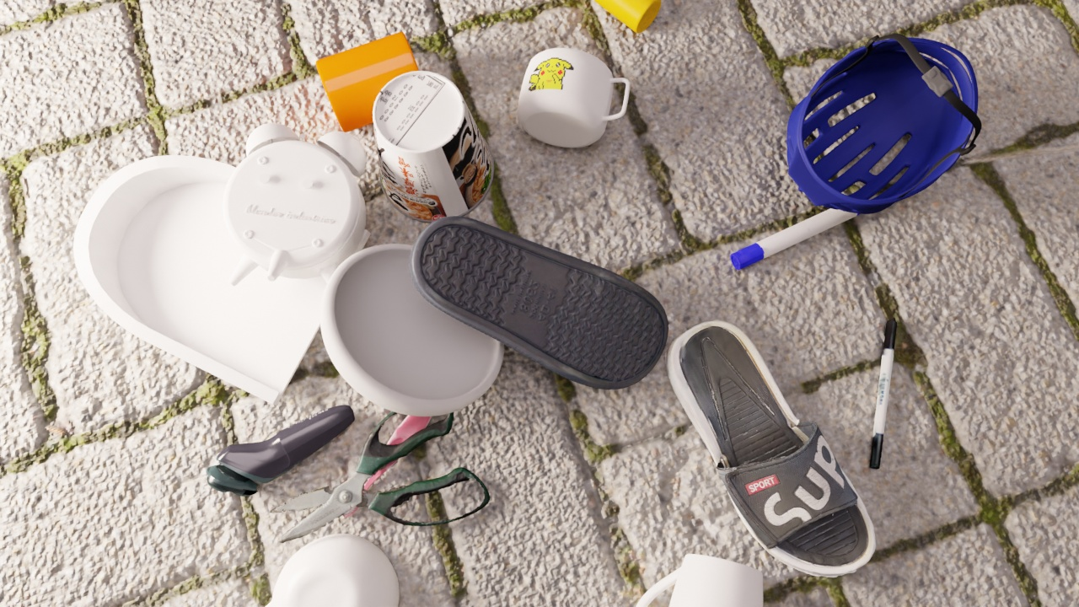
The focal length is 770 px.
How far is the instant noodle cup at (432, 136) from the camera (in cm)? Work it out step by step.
Edges: (432, 71), (432, 221)
Real size: about 15.0 cm
Size in the image = 221 - 71 = 150 px
Depth = focal length * real size / size in the image = 770 * 15.0 / 150 = 77.0 cm
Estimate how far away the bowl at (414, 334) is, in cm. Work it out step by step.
Edges: (337, 266), (466, 405)
Real size: about 17.9 cm
Size in the image = sqrt((466 - 337)^2 + (405 - 266)^2) = 190 px
Depth = focal length * real size / size in the image = 770 * 17.9 / 190 = 72.5 cm
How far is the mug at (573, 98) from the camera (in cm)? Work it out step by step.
Edges: (518, 97), (628, 97)
Real size: about 11.3 cm
Size in the image = 628 - 518 = 110 px
Depth = focal length * real size / size in the image = 770 * 11.3 / 110 = 79.1 cm
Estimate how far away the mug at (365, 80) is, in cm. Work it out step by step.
Edges: (328, 97), (417, 65)
Real size: about 10.2 cm
Size in the image = sqrt((417 - 328)^2 + (97 - 65)^2) = 95 px
Depth = focal length * real size / size in the image = 770 * 10.2 / 95 = 82.7 cm
